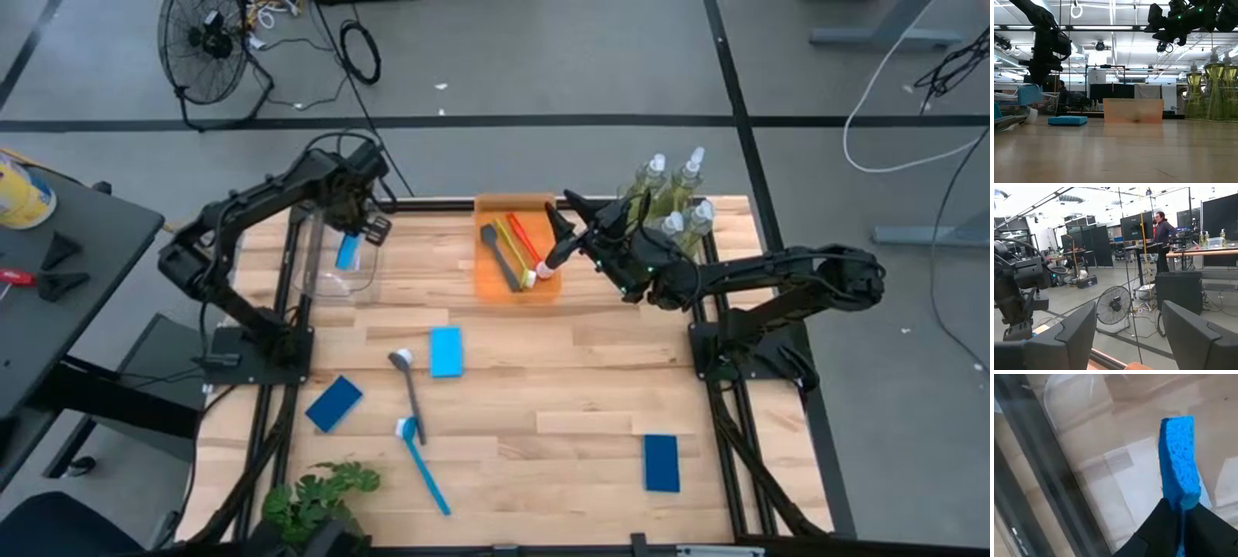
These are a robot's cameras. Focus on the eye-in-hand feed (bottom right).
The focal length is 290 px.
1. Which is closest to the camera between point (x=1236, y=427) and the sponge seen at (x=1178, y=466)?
sponge seen at (x=1178, y=466)
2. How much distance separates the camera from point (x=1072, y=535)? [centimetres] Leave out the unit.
24.1
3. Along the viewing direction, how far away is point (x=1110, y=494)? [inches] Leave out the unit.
9.5
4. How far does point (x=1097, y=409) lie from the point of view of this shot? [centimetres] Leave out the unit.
22.6
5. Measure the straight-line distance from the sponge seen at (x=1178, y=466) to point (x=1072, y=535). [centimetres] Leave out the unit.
16.5
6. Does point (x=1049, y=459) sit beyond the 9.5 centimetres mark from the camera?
yep
